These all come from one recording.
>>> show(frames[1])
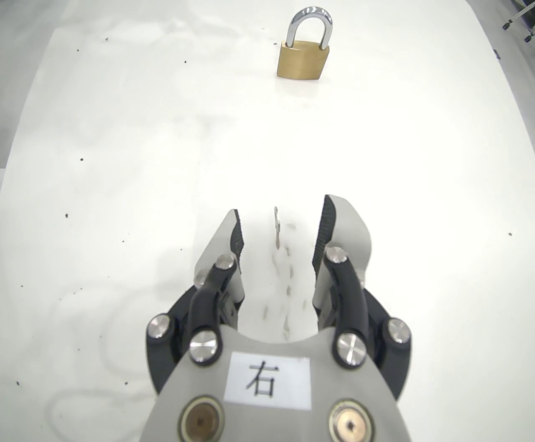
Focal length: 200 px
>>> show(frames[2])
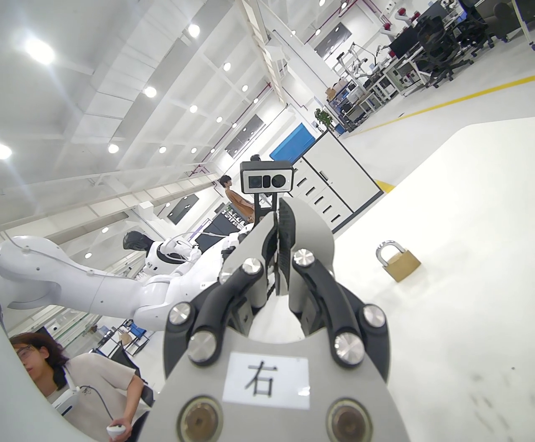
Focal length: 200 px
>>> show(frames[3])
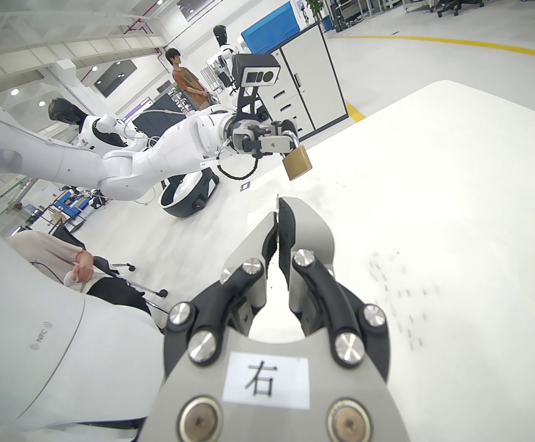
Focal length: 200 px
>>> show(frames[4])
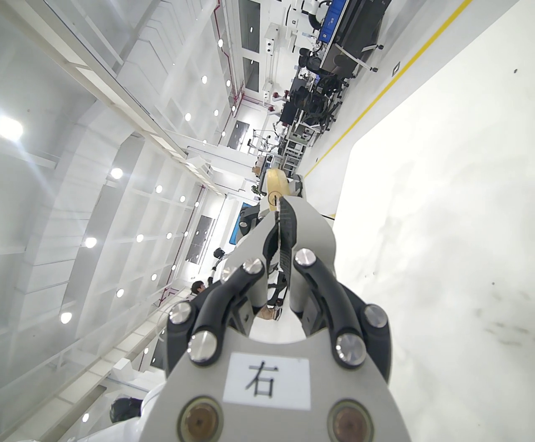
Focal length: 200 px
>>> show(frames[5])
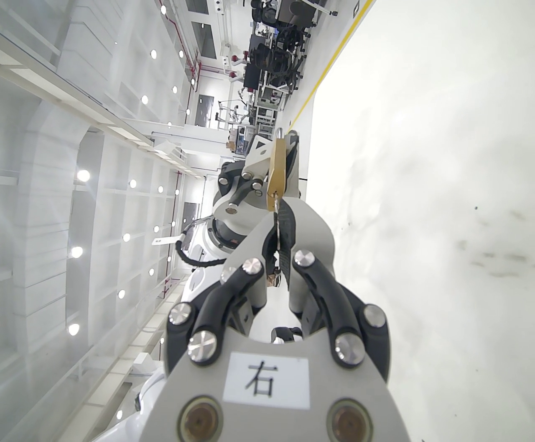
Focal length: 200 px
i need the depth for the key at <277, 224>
5.1 inches
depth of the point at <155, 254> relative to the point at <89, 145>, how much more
92.7 inches
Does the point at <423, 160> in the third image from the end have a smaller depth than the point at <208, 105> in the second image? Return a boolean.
True
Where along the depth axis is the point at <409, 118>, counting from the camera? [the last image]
9.5 inches
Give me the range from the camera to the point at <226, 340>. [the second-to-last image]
2.8 inches
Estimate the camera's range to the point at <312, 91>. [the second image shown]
245.9 inches
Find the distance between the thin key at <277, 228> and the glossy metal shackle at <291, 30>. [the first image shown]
6.8 inches
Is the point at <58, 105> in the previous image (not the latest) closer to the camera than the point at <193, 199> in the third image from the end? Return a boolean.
False
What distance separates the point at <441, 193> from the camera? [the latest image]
7.5 inches
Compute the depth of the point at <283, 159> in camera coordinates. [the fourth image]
257.4 inches
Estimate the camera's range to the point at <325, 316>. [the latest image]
3.0 inches
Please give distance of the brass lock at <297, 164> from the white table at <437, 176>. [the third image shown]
9.2 inches
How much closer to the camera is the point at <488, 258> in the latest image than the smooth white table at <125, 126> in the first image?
1.1 inches
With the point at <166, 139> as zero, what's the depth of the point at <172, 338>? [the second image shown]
-218.0 inches
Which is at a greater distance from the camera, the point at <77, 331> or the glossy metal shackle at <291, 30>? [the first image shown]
The glossy metal shackle at <291, 30>
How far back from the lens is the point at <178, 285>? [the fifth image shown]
268.6 inches
